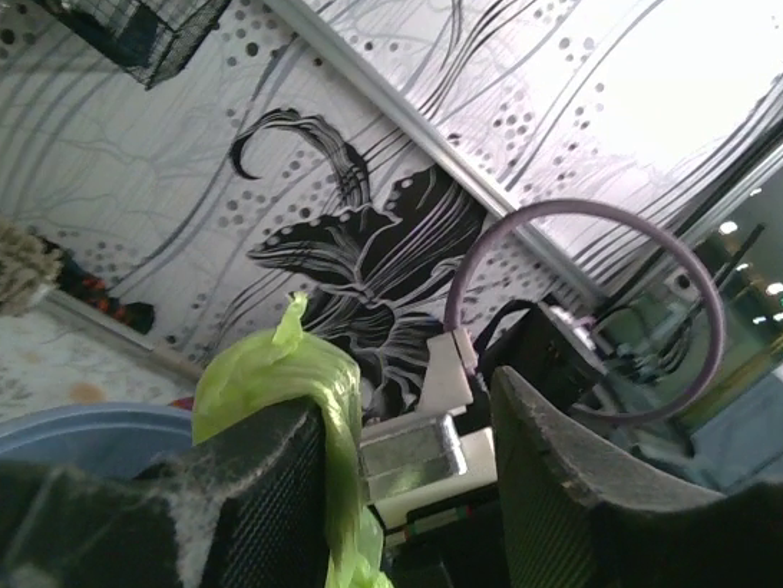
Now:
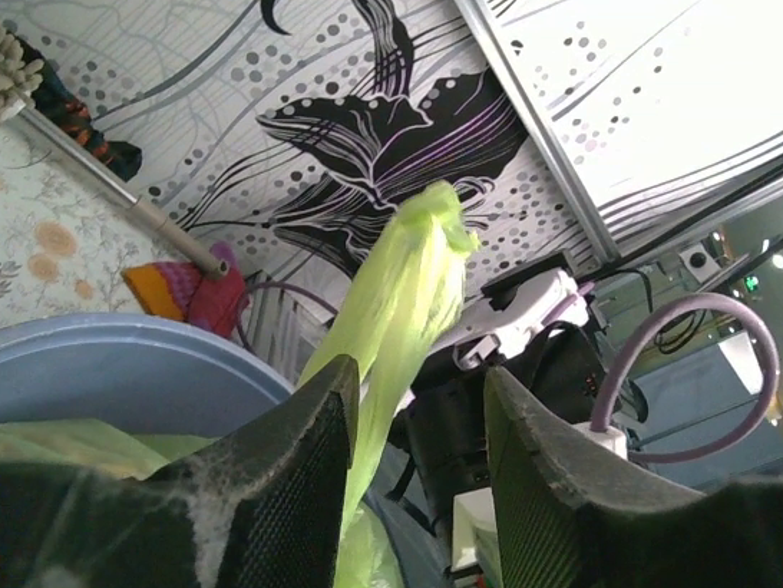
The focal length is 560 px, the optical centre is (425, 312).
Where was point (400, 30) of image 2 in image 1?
[351, 151]
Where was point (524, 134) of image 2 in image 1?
[483, 210]
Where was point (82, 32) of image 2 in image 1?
[89, 220]
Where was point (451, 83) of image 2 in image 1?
[406, 183]
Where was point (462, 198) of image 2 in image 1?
[445, 280]
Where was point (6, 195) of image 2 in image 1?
[39, 366]
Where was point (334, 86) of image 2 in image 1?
[307, 211]
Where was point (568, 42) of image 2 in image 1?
[498, 123]
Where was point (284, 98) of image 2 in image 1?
[266, 231]
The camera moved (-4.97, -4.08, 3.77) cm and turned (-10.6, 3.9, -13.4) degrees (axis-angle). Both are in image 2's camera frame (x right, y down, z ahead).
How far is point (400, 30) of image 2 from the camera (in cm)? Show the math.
Match in image 1: (351, 151)
Lens distortion: small
With the camera's turn undone = (351, 151) rotated by (10.6, -3.9, 13.4) degrees = (361, 11)
Shift in x = 361 - 400 = -39 px
Pixels from centre = 361 - 425 = -64 px
Depth = (focal length * move right - pixels from centre * move ahead) / shift = (560 * (-4.97) - (-64) * 3.77) / (-39) = (-2783.2 - (-241.28)) / (-39) = -2541.92 / (-39) = 65.2 cm
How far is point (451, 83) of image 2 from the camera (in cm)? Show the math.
Match in image 1: (406, 183)
Lens distortion: small
With the camera's turn undone = (406, 183) rotated by (10.6, -3.9, 13.4) degrees = (411, 62)
Shift in x = 411 - 451 = -40 px
Pixels from centre = 411 - 425 = -14 px
Depth = (focal length * move right - pixels from centre * move ahead) / shift = (560 * (-4.97) - (-14) * 3.77) / (-40) = (-2783.2 - (-52.78)) / (-40) = -2730.42 / (-40) = 68.3 cm
